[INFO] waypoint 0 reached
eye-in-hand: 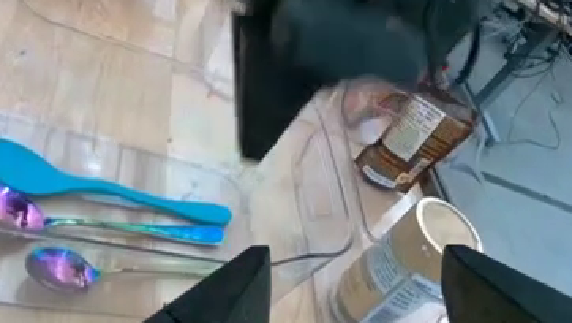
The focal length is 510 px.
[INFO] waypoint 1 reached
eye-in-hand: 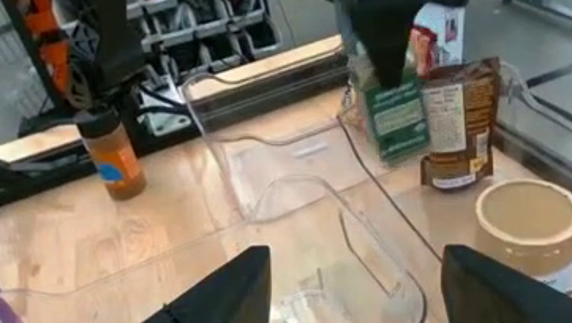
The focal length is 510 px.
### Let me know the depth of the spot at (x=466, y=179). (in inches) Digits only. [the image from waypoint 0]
103

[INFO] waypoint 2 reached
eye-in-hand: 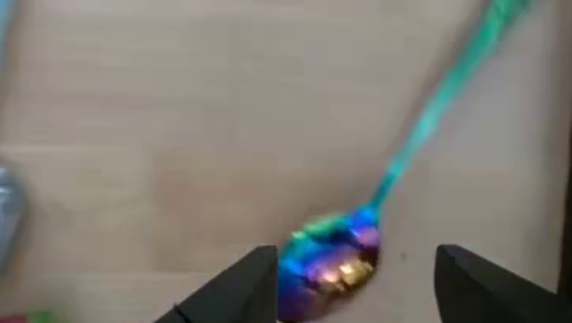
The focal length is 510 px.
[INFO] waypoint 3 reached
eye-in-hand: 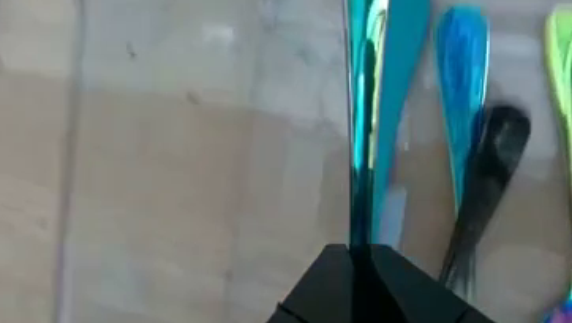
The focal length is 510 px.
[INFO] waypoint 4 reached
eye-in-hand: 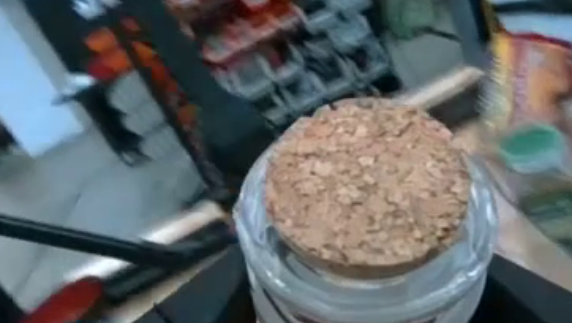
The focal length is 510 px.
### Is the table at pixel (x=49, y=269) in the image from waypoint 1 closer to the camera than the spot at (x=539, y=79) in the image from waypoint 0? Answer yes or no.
yes

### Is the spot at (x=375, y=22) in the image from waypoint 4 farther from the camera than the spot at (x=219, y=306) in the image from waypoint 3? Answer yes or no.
yes

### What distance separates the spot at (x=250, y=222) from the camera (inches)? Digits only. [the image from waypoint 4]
3

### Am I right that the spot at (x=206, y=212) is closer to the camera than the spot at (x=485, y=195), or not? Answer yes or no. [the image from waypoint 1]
no

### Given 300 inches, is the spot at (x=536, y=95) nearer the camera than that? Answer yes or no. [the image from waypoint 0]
yes

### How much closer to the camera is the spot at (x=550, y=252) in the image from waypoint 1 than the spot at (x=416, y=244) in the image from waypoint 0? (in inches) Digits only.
3

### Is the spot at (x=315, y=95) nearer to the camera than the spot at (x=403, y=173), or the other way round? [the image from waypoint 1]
spot at (x=403, y=173)

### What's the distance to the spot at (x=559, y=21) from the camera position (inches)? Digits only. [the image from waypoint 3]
6

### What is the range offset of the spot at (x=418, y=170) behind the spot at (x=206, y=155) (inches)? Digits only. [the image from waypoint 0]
3

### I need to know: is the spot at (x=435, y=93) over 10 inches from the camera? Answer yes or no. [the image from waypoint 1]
yes

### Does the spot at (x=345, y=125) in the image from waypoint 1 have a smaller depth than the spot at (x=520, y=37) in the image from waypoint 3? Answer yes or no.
no

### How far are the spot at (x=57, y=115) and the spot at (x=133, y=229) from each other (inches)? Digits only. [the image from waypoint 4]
88

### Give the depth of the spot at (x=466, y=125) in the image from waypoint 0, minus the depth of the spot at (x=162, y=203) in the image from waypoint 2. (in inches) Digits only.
12

